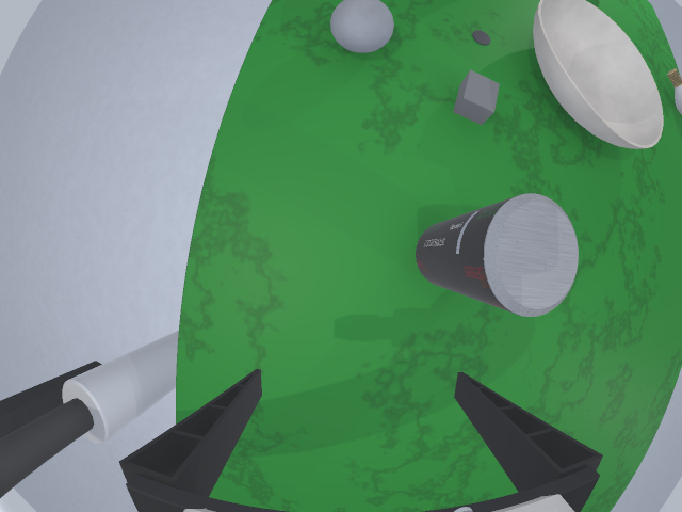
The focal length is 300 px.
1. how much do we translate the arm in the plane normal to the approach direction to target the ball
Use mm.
7 to the right and 248 up
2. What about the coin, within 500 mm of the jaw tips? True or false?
True.
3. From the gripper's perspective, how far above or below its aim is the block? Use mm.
195 up
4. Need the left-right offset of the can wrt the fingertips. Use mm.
55 to the right
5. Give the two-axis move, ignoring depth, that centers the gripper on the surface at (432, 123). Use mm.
70 to the right and 179 up
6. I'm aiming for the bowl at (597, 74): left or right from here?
right
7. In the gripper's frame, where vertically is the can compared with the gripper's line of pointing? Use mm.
64 up
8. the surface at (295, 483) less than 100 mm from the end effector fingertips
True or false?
False.
